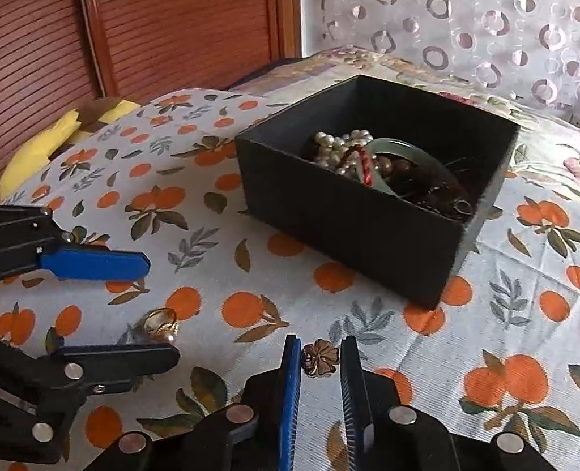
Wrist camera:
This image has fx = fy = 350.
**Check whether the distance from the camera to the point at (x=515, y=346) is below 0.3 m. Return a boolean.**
true

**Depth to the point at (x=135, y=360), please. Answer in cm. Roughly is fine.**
13 cm

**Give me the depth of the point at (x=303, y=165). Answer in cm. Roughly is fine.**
16 cm

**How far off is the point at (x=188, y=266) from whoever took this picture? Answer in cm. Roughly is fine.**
20 cm

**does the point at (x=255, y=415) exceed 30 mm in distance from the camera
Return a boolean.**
true

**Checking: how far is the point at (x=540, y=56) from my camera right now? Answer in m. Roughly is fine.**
1.33 m

